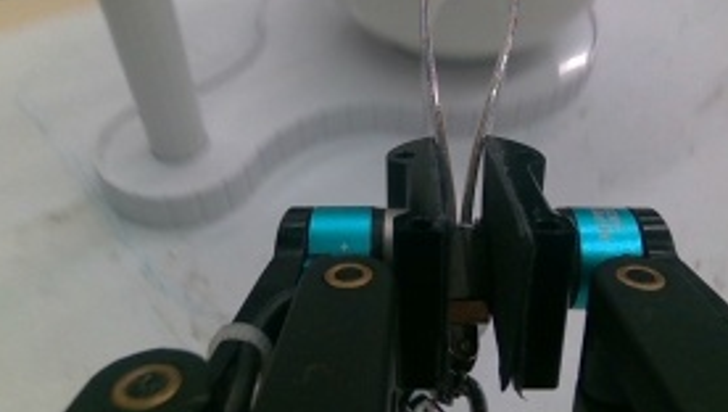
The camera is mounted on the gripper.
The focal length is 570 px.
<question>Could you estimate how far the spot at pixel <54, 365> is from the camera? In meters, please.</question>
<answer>Approximately 0.174 m.</answer>
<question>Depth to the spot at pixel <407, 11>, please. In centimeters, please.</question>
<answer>Approximately 21.4 cm.</answer>
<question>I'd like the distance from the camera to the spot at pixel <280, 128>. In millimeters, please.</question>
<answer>Approximately 222 mm.</answer>
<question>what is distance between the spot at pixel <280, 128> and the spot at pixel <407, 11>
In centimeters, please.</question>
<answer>Approximately 6.6 cm.</answer>
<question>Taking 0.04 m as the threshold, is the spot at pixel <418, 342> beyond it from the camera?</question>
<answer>Yes.</answer>
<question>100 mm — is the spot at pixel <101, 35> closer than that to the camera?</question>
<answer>No.</answer>
